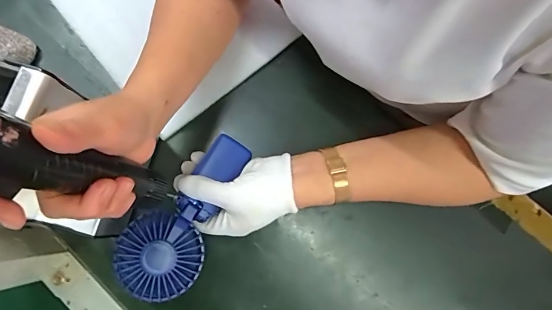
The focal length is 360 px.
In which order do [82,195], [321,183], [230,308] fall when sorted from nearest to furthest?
[82,195]
[321,183]
[230,308]

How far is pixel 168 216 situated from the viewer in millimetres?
355

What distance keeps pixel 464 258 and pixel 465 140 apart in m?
0.153

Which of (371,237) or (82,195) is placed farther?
(371,237)

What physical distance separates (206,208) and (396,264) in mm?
220

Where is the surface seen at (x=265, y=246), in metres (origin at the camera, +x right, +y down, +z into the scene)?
(-0.012, 0.104, 0.412)

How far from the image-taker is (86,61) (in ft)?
1.462

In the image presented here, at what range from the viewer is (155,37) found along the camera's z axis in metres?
0.346

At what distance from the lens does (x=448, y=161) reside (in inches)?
13.61

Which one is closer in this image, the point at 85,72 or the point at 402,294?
the point at 402,294

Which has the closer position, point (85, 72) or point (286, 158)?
point (286, 158)

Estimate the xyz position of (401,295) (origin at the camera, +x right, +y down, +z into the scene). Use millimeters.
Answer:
(137, 154, 403)

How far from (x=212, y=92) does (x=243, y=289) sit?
9.10 inches

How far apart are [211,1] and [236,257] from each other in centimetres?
27.9

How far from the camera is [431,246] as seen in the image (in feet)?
1.369

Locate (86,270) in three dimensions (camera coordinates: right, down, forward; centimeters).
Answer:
(-21.1, 12.8, 39.8)

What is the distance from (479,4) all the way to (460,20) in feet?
0.044

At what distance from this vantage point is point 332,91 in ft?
1.475

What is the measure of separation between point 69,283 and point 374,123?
15.22 inches

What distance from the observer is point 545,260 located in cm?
41.9

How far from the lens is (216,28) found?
37.1 centimetres

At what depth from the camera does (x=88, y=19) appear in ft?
1.464

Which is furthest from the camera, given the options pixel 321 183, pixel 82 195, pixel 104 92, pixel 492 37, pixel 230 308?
pixel 104 92
